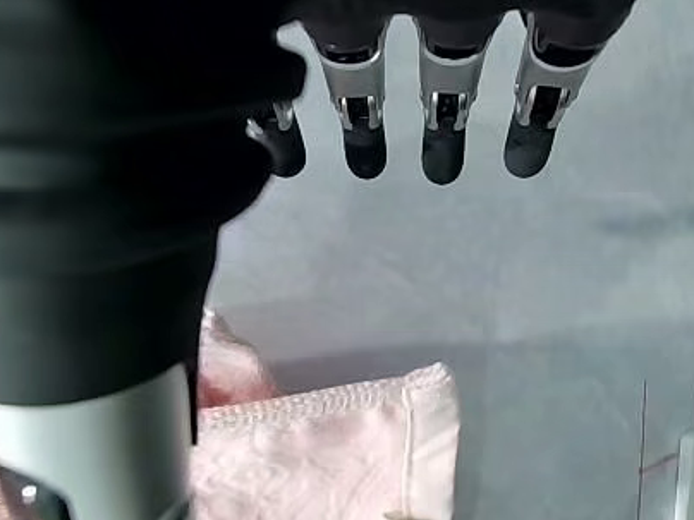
Could you estimate how far the surface at (x=327, y=215) is from the camera? No need to be exact.
Answer: 207 millimetres.
Which of the surface at (x=212, y=227) and the surface at (x=516, y=321) is at the greater distance from the camera?
Answer: The surface at (x=516, y=321).
Quick one: depth of the surface at (x=119, y=253)? No need to be exact.
Answer: 59 millimetres.
the depth at the surface at (x=485, y=38)? No need to be exact.
Answer: 132 millimetres.
What is the depth value of the surface at (x=576, y=314)? No need to be exact.
Answer: 275 millimetres.
Guess how far the surface at (x=514, y=356) is from the lens. No need to be exact.
Answer: 259 millimetres.
I'm wondering how far the surface at (x=516, y=321) is from the surface at (x=485, y=38). No need to be exact.
Answer: 158 millimetres.
